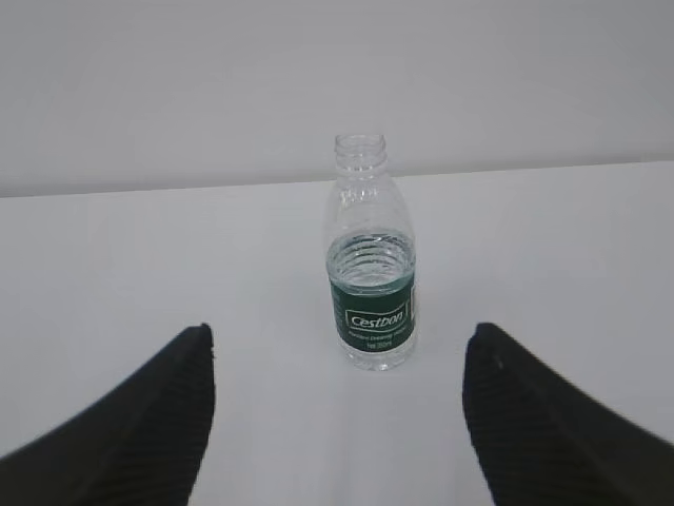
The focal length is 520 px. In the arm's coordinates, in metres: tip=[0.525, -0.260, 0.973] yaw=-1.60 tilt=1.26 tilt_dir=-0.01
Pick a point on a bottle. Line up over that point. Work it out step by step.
Bottle: pixel (371, 269)
Going straight down, the gripper lands: below the image
Error right in the image ≈ 0.017 m
Error up in the image ≈ 0.155 m
Image right, in the arm's axes = (cos(yaw), sin(yaw)) = (cos(-1.60), sin(-1.60)) = (-0.029, -1.000)
Image up, in the arm's axes = (-sin(yaw), cos(yaw)) = (1.000, -0.029)
Move = error right × image right + error up × image up = 0.017 × (-0.029, -1.000) + 0.155 × (1.000, -0.029) = (0.155, -0.021) m
New position = tip + move = (0.525, -0.260) + (0.155, -0.021) = (0.680, -0.281) m
Distance to move = √(0.155² + (-0.021)²) = 0.156 m
Lined up before the move (within 0.02 m)? 0.156 ≥ 0.02, so no
